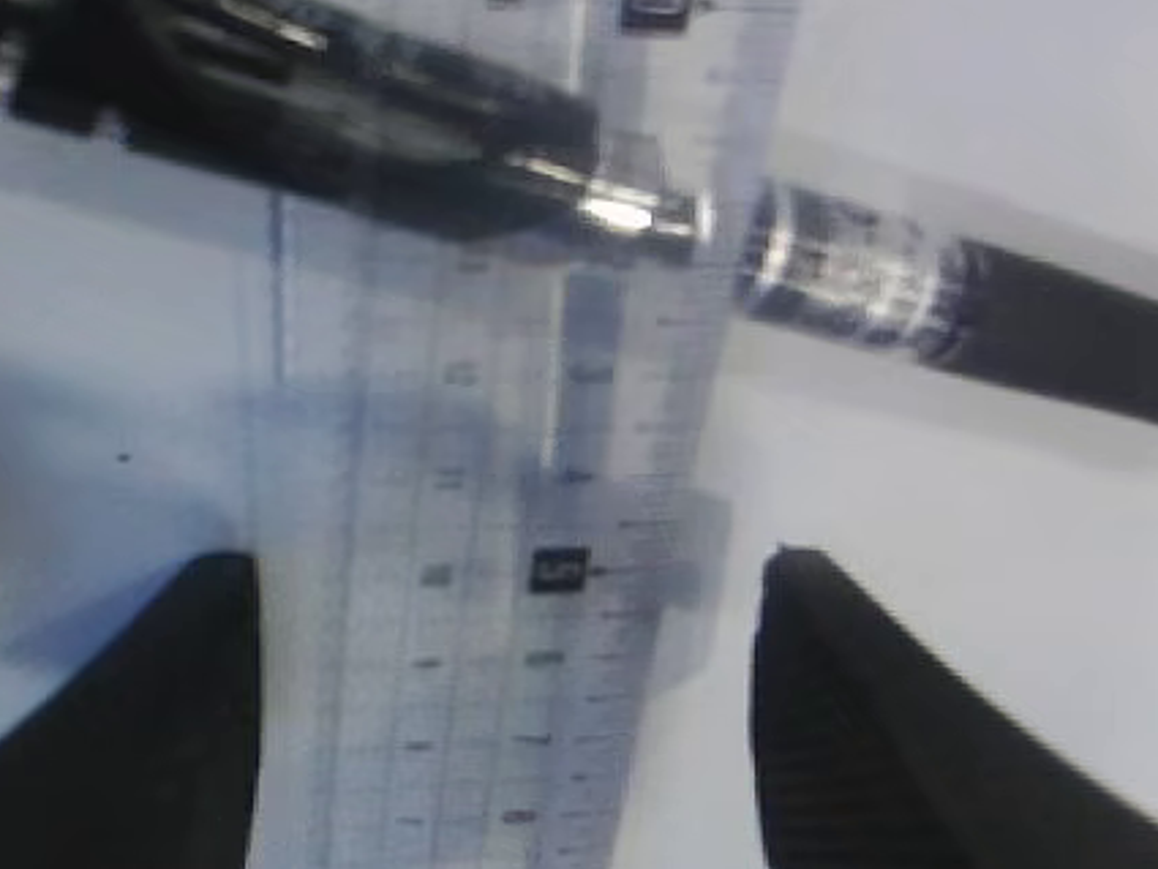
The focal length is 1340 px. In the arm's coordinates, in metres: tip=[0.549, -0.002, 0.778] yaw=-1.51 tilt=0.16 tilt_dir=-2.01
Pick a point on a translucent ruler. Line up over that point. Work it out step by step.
Translucent ruler: at (513, 505)
Spot straight below the gripper: (505, 634)
Gap right in the image ≈ 0.001 m
Gap up in the image ≈ 0.013 m
Image right, in the arm's axes = (cos(yaw), sin(yaw)) = (cos(-1.51), sin(-1.51)) = (0.061, -0.998)
Image up, in the arm's axes = (-sin(yaw), cos(yaw)) = (0.998, 0.061)
Move = gap right × image right + gap up × image up = 0.001 × (0.061, -0.998) + 0.013 × (0.998, 0.061) = (0.013, 0.000) m
Goal = tip + move = (0.549, -0.002) + (0.013, 0.000) = (0.562, -0.002) m
Distance to move = √(0.013² + 0.000²) = 0.013 m
Lined up to begin with (within 0.02 m)? 0.013 < 0.02, so yes
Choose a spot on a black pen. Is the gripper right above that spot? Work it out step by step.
Black pen: at (292, 69)
Spot straight below the gripper: (505, 634)
Gap right in the image ≈ -0.017 m
Gap up in the image ≈ 0.054 m
Image right, in the arm's axes = (cos(yaw), sin(yaw)) = (cos(-1.51), sin(-1.51)) = (0.061, -0.998)
Image up, in the arm's axes = (-sin(yaw), cos(yaw)) = (0.998, 0.061)
Move = gap right × image right + gap up × image up = -0.017 × (0.061, -0.998) + 0.054 × (0.998, 0.061) = (0.053, 0.020) m
Goal = tip + move = (0.549, -0.002) + (0.053, 0.020) = (0.602, 0.018) m
Distance to move = √(0.053² + 0.020²) = 0.057 m
Lined up (within 0.02 m)? 0.057 ≥ 0.02, so no
